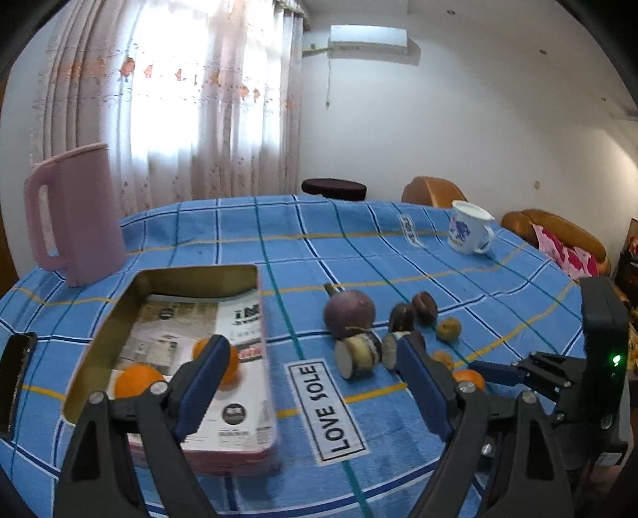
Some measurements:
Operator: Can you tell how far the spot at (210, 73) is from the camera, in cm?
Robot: 95.4 cm
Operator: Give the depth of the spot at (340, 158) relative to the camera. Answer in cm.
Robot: 239.9 cm
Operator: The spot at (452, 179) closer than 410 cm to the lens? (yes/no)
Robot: Yes
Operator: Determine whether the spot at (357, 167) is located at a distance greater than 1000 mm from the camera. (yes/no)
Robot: Yes
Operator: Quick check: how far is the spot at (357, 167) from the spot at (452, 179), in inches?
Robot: 41.3 in
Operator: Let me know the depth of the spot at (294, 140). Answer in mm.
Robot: 2216 mm
